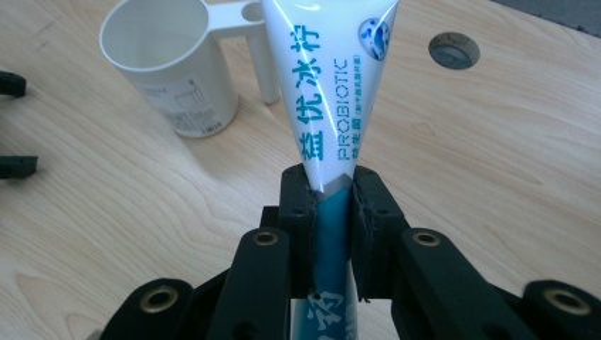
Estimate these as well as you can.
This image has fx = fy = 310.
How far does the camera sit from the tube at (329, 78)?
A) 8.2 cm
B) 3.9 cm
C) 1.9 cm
A

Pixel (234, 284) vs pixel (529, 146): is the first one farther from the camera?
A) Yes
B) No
B

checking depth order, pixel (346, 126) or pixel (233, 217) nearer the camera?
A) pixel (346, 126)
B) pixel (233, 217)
A

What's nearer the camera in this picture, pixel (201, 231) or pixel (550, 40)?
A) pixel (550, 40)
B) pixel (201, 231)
B

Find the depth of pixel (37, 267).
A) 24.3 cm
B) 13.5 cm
A

